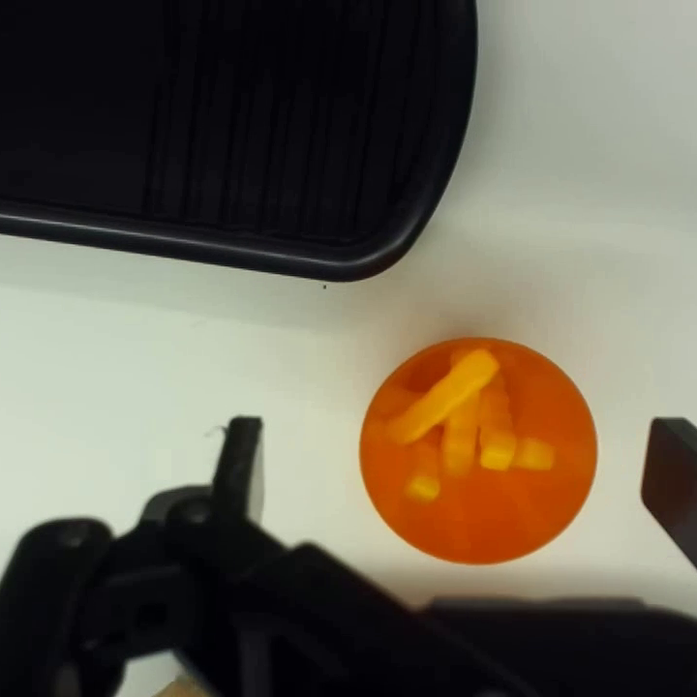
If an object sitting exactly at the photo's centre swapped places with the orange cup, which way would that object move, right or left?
right
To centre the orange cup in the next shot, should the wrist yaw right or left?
right
